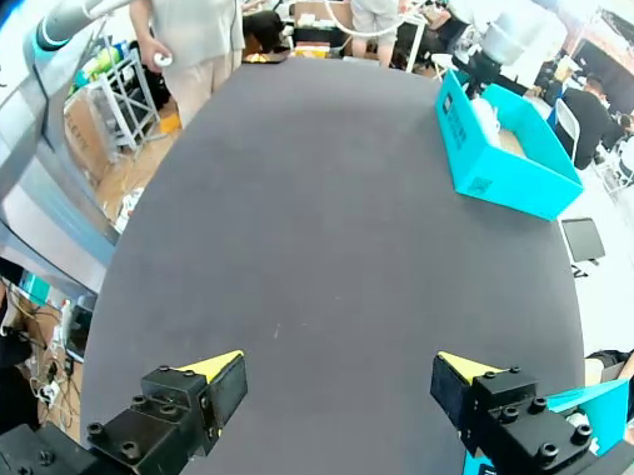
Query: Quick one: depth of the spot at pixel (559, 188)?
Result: About 370 mm
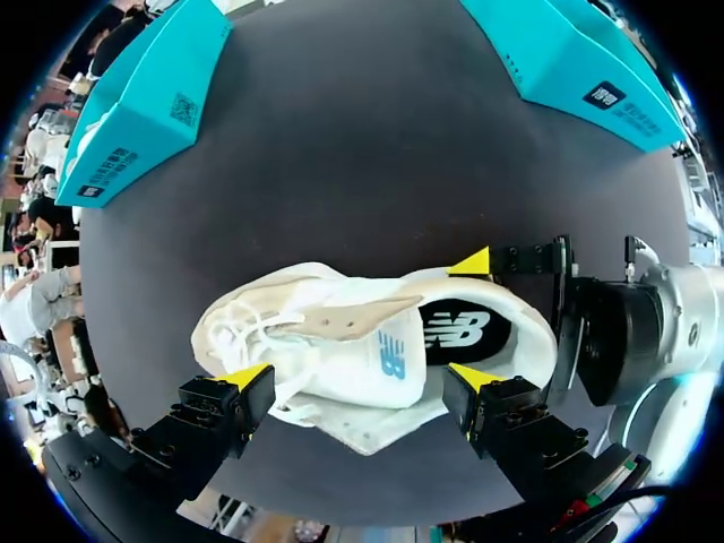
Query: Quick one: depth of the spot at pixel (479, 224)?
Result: About 196 mm
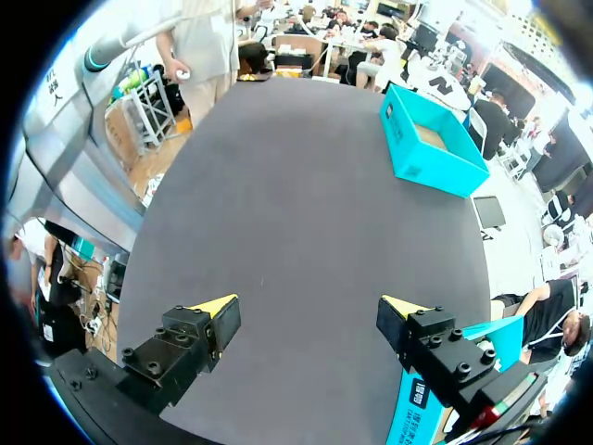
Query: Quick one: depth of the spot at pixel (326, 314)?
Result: About 329 mm
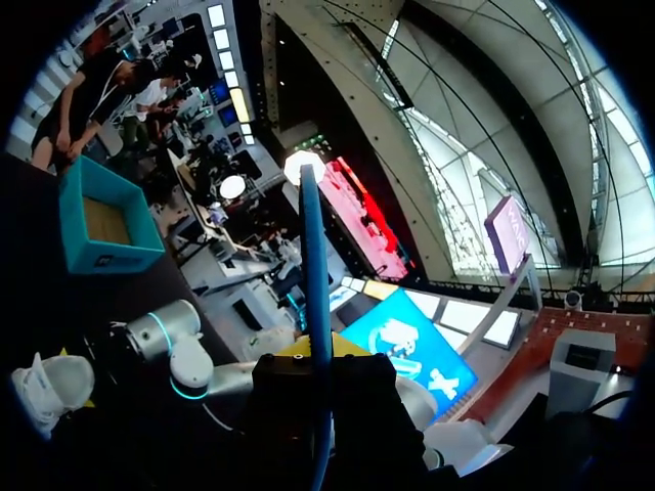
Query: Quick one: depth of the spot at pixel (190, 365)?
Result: About 333 mm
